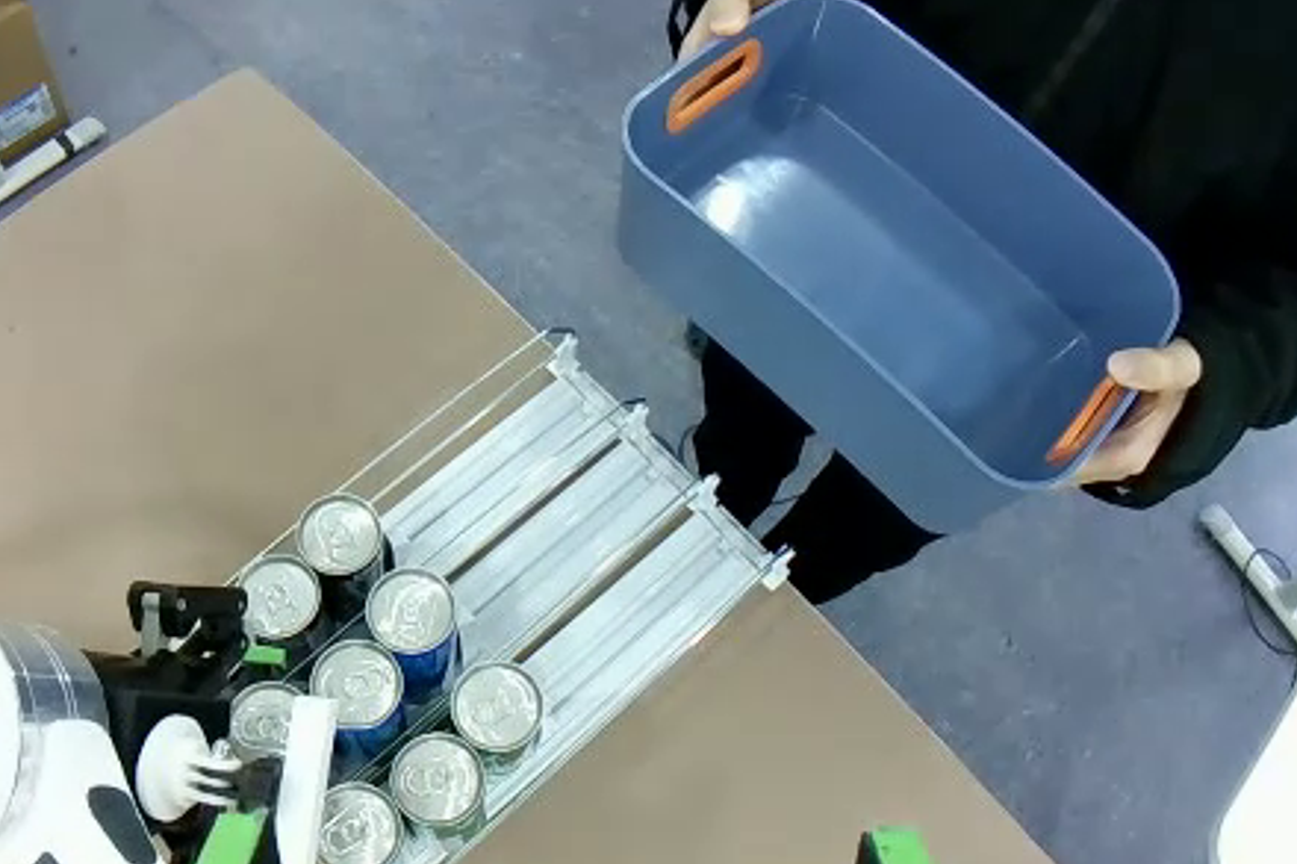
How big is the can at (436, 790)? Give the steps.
Real size ≈ 5.3 cm
Edge pixels: (436, 735), (436, 833)
Apparent size = 833 - 735 = 98 px
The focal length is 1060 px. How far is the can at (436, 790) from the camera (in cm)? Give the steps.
Depth = focal length * real size / apparent size = 1060 * 5.3 / 98 = 57.3 cm
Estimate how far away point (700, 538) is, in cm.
77.0
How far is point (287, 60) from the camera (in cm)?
199.4
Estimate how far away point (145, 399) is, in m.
0.783
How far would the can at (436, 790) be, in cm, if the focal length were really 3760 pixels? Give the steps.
Depth = focal length * real size / apparent size = 3760 * 5.3 / 98 = 203.3 cm
